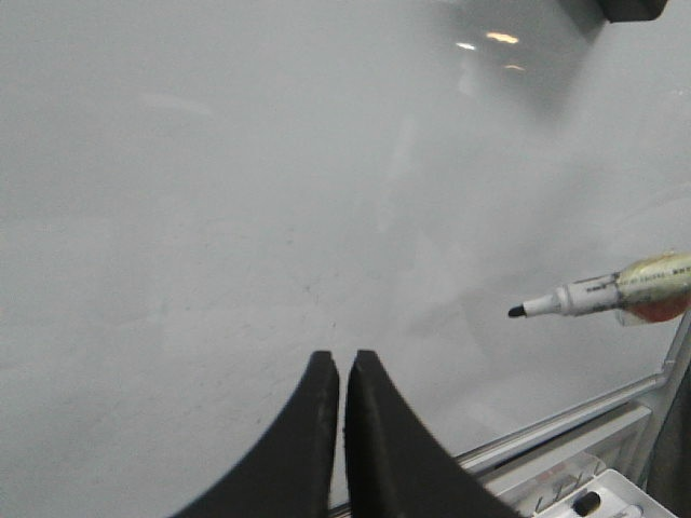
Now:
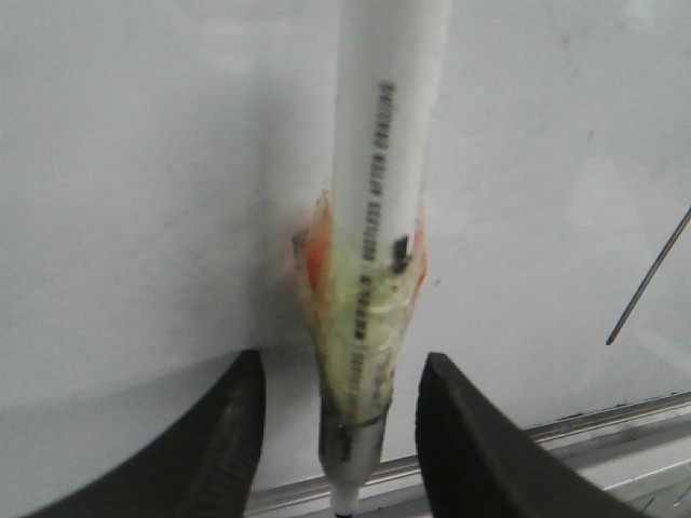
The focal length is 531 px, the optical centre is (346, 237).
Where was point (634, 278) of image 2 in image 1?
hidden
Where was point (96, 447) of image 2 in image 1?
out of view
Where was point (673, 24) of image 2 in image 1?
[364, 271]
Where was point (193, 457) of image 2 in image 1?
on the gripper
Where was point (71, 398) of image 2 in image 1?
out of view
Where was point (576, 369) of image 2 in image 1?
hidden
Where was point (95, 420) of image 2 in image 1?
out of view
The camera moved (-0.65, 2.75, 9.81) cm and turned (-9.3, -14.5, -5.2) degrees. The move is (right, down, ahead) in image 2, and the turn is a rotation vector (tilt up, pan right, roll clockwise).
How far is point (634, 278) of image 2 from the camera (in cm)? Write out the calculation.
Match in image 1: hidden, so can't triangulate
Depth ≈ 16.2 cm
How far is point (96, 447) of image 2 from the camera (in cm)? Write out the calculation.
Match in image 1: out of view, so can't triangulate
Depth ≈ 11.0 cm
